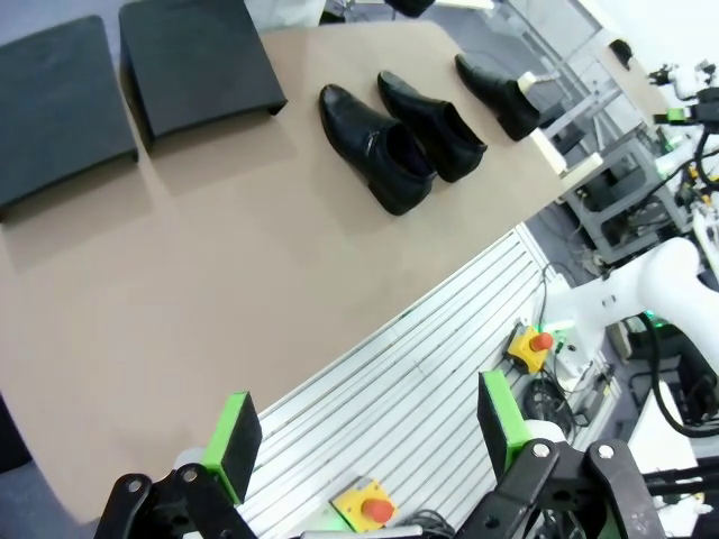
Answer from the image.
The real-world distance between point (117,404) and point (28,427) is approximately 0.12 meters.
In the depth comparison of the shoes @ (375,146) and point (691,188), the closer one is the shoes @ (375,146).
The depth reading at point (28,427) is 0.34 meters.
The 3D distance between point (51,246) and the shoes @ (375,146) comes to 0.49 meters.
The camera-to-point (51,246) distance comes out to 0.42 meters.
